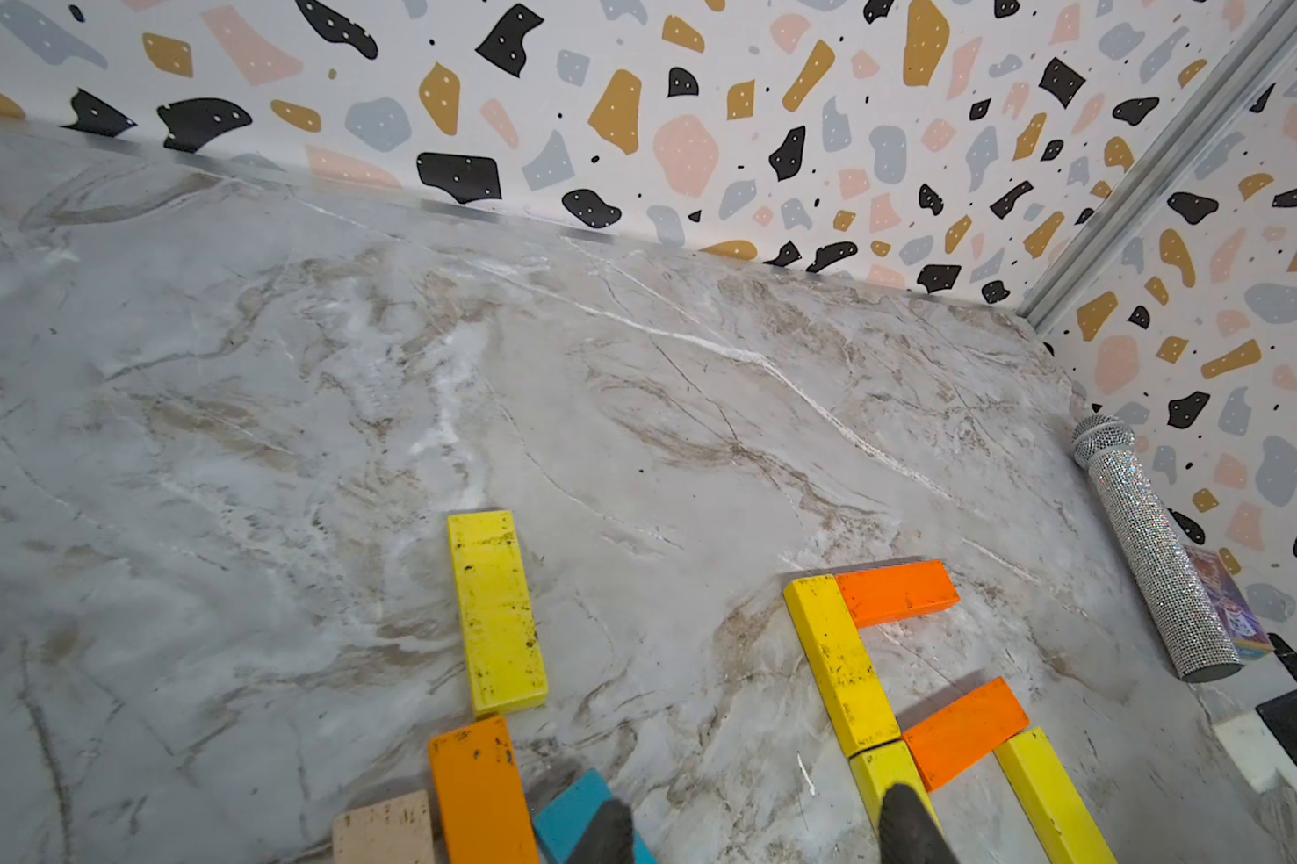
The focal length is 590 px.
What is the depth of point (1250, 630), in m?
0.471
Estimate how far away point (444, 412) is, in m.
0.328
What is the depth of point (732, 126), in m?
0.479
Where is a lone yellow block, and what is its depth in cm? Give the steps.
Pixel: (497, 609)
Endpoints: (482, 512), (512, 712)
Size in the image = sqrt((512 - 482)^2 + (712 - 512)^2) = 202 px
Real size: about 9.0 cm
Distance from the camera = focal length * real size / size in the image = 590 * 9.0 / 202 = 26.3 cm
